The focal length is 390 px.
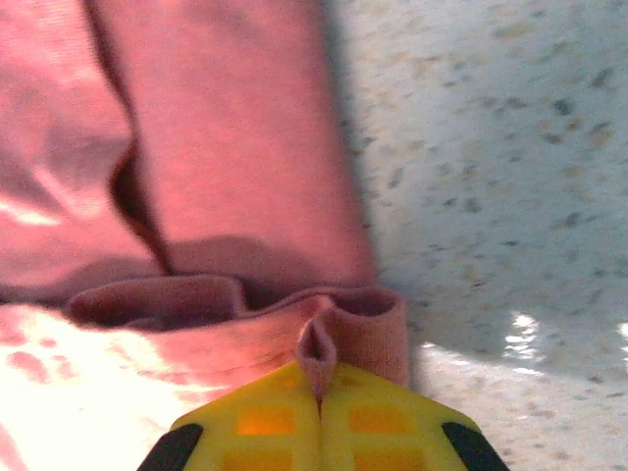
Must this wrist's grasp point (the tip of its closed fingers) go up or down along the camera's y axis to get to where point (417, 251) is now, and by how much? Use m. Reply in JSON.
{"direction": "up", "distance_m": 0.032}

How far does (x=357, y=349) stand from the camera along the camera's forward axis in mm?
93

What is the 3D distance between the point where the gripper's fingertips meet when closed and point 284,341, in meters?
0.017

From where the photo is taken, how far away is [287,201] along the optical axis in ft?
0.311

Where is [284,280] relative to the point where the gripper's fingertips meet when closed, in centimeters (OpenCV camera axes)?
(-1.0, -2.4, 1.2)

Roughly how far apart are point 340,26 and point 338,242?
0.157 feet

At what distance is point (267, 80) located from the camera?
8.5cm

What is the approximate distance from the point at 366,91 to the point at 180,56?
4.8cm

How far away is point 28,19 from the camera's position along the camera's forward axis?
0.106m

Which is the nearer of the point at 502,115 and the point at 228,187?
the point at 502,115

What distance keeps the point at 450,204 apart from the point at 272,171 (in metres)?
0.042

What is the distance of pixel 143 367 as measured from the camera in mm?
119

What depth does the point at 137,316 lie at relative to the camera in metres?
0.126

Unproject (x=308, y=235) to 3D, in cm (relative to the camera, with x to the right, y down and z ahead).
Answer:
(-0.2, -0.1, 9.6)

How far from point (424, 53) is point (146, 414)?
144 mm

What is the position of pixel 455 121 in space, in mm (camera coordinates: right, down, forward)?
(29, -24, 78)

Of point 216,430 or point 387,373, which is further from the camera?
point 387,373

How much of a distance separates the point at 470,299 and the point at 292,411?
0.048 meters

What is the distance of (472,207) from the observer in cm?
8.2

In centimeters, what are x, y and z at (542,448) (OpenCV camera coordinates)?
(5.6, 5.2, 9.4)

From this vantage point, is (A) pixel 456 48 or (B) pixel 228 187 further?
(B) pixel 228 187

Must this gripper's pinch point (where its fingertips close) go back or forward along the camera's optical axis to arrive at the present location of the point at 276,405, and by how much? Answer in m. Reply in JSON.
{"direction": "back", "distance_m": 0.022}

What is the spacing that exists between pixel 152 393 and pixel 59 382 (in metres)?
0.057

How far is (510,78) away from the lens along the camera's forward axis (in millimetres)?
72

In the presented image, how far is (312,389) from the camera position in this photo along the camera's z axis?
0.248ft
